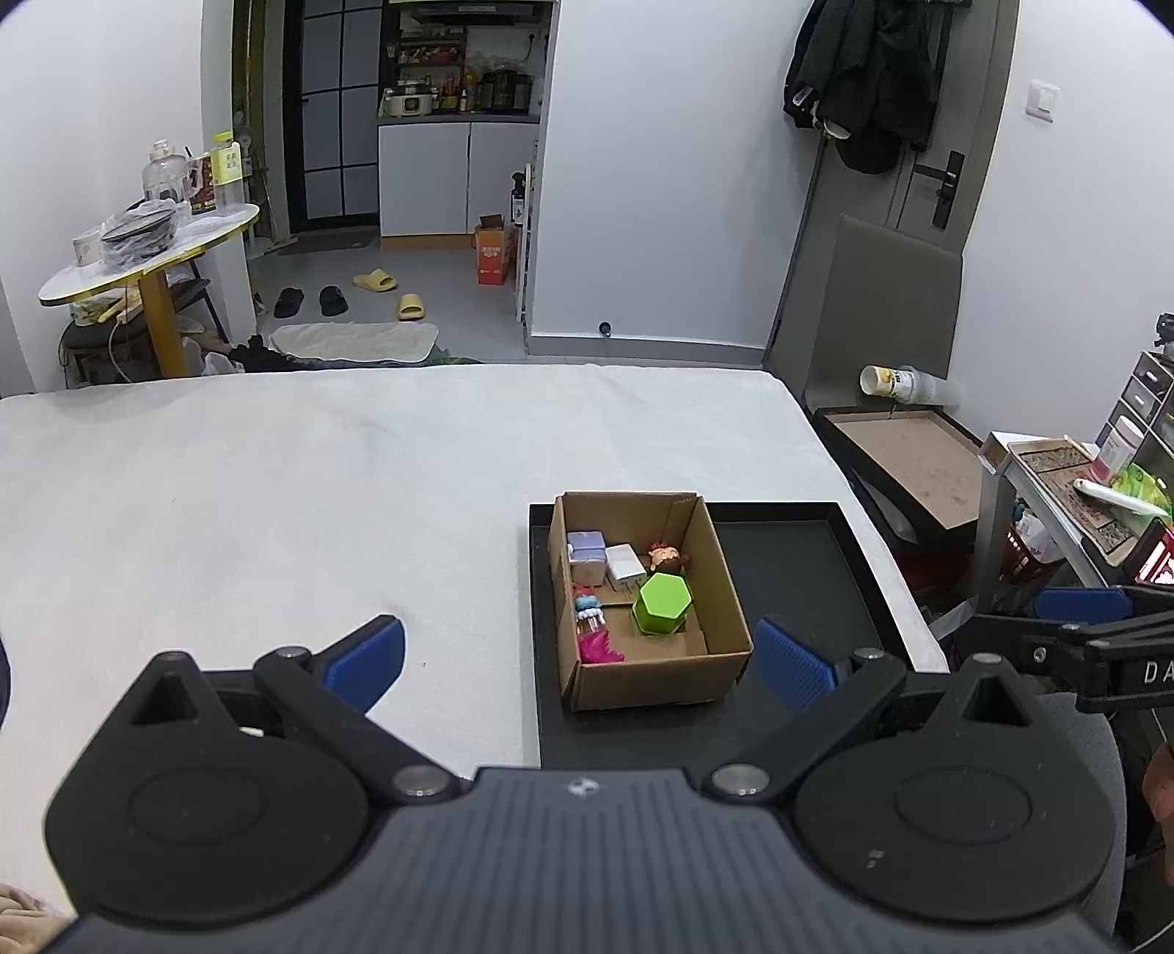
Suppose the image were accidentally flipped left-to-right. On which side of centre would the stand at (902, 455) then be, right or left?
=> left
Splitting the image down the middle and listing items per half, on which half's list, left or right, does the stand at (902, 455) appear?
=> right
